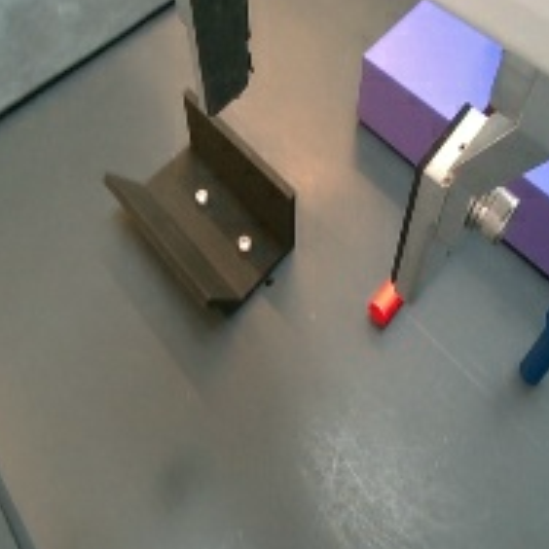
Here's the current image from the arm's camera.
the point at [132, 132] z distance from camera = 41.6 centimetres.
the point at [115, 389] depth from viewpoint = 31.3 centimetres.
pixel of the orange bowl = Not visible.
